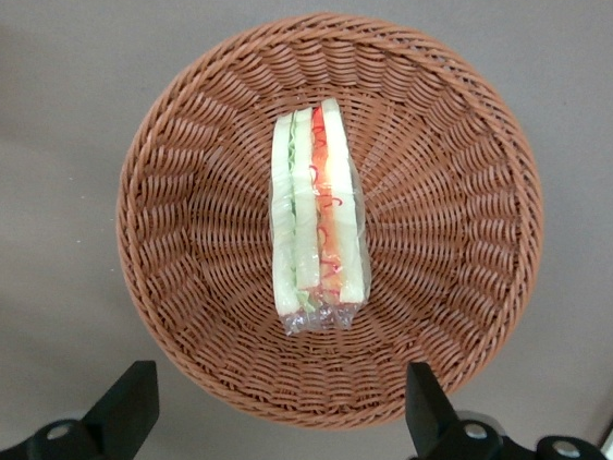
Query: I'd like the distance from the camera to the sandwich at pixel (318, 208). (Unit: cm) Round it.
Result: 24 cm
Query: What distance separates the point at (65, 99) from the camera, in cm? Round it.
Result: 33 cm
Query: Tell me the distance from the viewpoint to the basket at pixel (199, 164). (Unit: cm) Round it.
Result: 33 cm
Query: Estimate the camera's range to the point at (262, 216). (Unit: cm) Round it.
Result: 33 cm
Query: Who is nearer to the camera, the point at (310, 133) or the point at (192, 46)?
Result: the point at (310, 133)
Query: Between the basket at pixel (199, 164) and the sandwich at pixel (318, 208), what's the distance, in cm? Round it.
Result: 13 cm
